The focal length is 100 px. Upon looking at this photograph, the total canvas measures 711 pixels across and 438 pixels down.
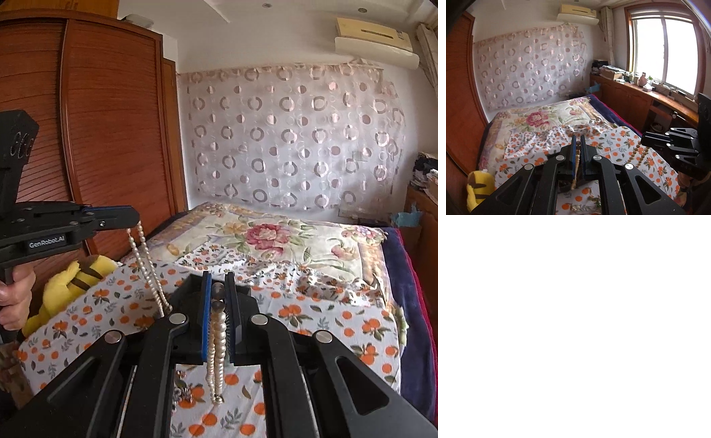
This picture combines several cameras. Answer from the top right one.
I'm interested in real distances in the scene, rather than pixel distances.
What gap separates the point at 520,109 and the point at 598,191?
136.6 cm

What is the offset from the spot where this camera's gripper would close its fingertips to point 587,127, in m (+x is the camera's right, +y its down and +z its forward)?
(0.071, 0.091, 0.706)

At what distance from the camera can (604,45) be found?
6.185ft

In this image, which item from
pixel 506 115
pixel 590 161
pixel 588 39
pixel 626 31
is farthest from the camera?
pixel 588 39

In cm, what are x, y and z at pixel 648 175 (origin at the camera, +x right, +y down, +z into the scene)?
(26.4, 23.9, 26.2)

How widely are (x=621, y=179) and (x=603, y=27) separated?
2532mm

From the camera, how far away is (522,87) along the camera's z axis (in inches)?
67.84

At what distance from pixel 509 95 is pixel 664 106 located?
102.15 inches

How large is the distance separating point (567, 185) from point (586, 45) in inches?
91.42

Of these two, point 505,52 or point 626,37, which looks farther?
point 626,37

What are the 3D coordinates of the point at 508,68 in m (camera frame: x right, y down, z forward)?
(-1.284, -0.813, 1.435)

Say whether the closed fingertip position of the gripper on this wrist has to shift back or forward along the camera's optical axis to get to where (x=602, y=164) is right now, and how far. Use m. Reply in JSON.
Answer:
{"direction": "back", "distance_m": 0.060}

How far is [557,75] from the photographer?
193.6 cm

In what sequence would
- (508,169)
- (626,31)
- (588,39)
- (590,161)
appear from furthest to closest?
(588,39), (626,31), (508,169), (590,161)

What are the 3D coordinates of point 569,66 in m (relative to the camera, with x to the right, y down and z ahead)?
(-0.190, -0.946, 1.931)

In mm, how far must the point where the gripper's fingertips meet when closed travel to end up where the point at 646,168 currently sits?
366

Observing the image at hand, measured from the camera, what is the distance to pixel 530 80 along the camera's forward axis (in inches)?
68.62

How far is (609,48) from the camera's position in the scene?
1.751 metres

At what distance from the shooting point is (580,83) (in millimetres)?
2201

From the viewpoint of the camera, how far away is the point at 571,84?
2.133 metres

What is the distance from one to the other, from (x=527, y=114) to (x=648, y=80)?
1.866 m

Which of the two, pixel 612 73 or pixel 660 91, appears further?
pixel 612 73

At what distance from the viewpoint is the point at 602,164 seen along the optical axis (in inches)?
2.78

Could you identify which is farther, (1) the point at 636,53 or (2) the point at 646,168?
(1) the point at 636,53

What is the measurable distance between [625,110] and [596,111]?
650 mm

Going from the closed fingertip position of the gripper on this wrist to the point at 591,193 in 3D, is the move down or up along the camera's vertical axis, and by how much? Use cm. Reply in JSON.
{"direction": "down", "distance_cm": 21.7}

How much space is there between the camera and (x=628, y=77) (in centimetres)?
166.4
